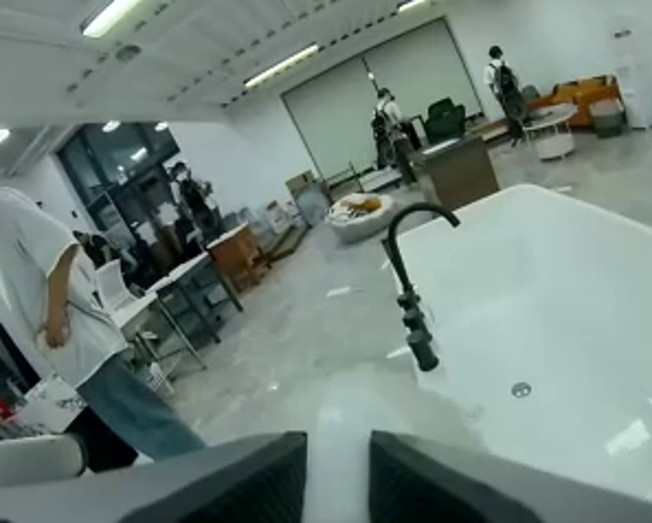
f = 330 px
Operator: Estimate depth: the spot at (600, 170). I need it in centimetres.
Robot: about 241 centimetres
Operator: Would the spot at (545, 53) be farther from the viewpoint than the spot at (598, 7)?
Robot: yes
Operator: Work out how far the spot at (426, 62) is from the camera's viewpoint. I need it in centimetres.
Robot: about 535 centimetres
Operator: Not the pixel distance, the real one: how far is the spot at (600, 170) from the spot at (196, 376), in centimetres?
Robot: about 398 centimetres
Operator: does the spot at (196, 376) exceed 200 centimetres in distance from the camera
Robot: yes
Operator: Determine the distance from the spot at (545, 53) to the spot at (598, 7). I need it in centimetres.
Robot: about 140 centimetres
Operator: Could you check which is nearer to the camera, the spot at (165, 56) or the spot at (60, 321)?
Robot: the spot at (60, 321)
